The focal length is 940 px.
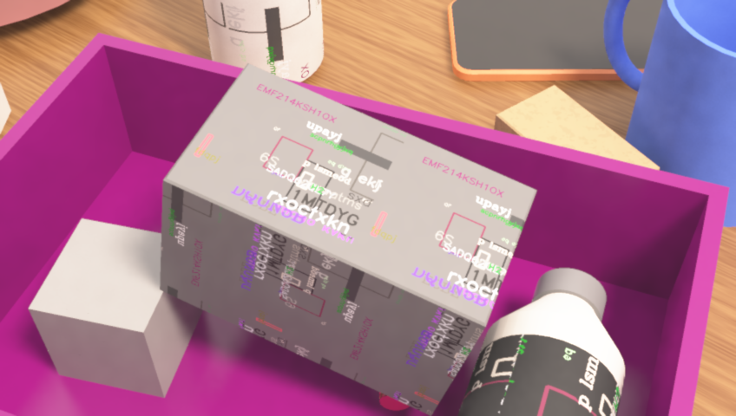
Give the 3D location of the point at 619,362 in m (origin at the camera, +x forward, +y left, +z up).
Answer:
(0.364, -0.097, -0.060)

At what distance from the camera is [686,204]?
1.296ft

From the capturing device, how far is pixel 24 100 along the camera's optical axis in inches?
21.30

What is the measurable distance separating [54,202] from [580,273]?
0.809 feet

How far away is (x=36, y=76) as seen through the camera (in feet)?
1.82

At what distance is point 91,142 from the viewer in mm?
468

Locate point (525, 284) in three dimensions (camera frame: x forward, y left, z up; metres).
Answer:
(0.447, -0.075, -0.036)

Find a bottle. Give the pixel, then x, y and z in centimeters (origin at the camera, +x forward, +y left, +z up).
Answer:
[549, 355], at (34.8, -6.7, -5.5)

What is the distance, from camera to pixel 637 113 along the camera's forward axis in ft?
1.57

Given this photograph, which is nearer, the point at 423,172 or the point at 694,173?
the point at 423,172

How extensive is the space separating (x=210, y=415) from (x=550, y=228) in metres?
0.17

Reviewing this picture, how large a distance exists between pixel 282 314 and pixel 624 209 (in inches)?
6.19

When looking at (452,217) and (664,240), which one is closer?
(452,217)

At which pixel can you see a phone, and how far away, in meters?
(543, 39), 0.563 meters

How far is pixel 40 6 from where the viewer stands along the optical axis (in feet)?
1.88

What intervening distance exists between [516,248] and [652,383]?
89 millimetres

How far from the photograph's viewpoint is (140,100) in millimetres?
475

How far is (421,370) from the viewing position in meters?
0.35

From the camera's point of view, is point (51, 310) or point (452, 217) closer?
point (452, 217)
